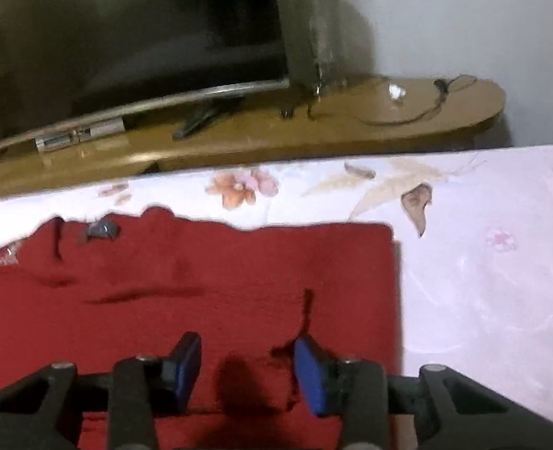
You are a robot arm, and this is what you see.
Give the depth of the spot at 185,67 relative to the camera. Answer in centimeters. Its depth is about 76 cm.
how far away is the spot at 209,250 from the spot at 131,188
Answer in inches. approx 7 in
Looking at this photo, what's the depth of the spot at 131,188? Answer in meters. The spot at 131,188 sits about 0.38 m away.
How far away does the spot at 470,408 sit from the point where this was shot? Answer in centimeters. That's 7 cm.
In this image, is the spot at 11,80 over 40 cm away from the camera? Yes.
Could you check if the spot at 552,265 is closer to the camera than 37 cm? Yes.
